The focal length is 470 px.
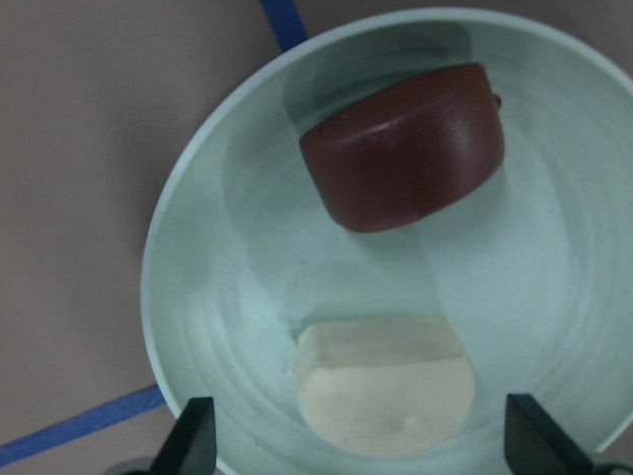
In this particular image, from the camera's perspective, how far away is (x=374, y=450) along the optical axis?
16.8 centimetres

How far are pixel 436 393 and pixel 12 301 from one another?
164 millimetres

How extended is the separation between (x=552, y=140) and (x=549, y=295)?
0.212 feet

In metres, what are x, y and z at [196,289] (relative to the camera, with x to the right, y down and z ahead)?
(-0.045, 0.020, 0.178)

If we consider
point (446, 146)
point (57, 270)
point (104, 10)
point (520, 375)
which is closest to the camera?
point (446, 146)

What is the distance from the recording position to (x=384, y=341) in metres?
0.170

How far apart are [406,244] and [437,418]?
0.063m

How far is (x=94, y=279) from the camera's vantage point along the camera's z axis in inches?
7.29

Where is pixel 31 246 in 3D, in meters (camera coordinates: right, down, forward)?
(-0.108, 0.003, 0.180)

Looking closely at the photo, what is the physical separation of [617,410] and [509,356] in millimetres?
45

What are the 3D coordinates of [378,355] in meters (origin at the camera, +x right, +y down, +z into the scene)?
(0.021, 0.041, 0.163)

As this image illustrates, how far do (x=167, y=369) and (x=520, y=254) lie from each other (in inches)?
5.58

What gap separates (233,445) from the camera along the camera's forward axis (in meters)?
0.189

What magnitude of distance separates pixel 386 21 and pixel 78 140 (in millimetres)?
113

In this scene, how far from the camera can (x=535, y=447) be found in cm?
12.5

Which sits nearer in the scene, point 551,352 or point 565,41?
point 565,41

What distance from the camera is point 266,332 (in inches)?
7.57

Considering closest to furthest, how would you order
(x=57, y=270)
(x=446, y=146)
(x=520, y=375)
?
1. (x=446, y=146)
2. (x=57, y=270)
3. (x=520, y=375)

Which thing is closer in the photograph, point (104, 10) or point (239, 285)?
point (104, 10)

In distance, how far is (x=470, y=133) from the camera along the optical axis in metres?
0.135

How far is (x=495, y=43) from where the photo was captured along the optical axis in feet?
0.484

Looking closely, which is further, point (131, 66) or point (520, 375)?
point (520, 375)

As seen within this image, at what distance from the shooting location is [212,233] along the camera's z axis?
173 millimetres
